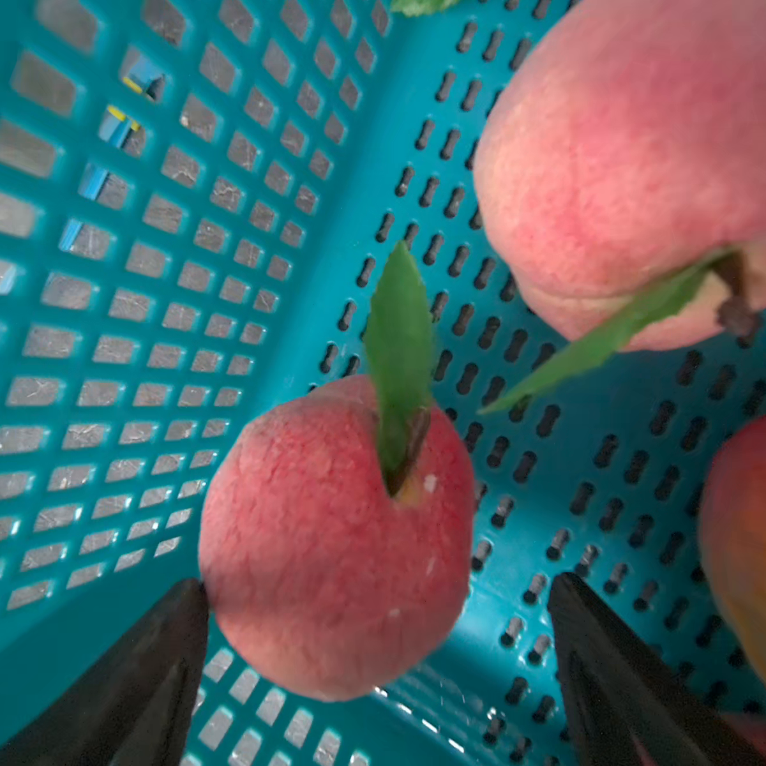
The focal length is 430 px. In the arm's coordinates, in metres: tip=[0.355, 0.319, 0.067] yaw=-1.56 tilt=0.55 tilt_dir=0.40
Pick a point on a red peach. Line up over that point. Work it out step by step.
Red peach: at (336, 567)
Where the gripper would land: (378, 615)
Gap right in the image ≈ -0.005 m
Gap up in the image ≈ 0.015 m
Image right, in the arm's axes = (cos(yaw), sin(yaw)) = (cos(-1.56), sin(-1.56)) = (0.011, -1.000)
Image up, in the arm's axes = (-sin(yaw), cos(yaw)) = (1.000, 0.011)
Move = gap right × image right + gap up × image up = -0.005 × (0.011, -1.000) + 0.015 × (1.000, 0.011) = (0.015, 0.005) m
New position = tip + move = (0.355, 0.319) + (0.015, 0.005) = (0.370, 0.324) m
Length of the move = √(0.015² + 0.005²) = 0.016 m
Lined up before moving (within 0.02 m)? 0.016 < 0.02, so yes
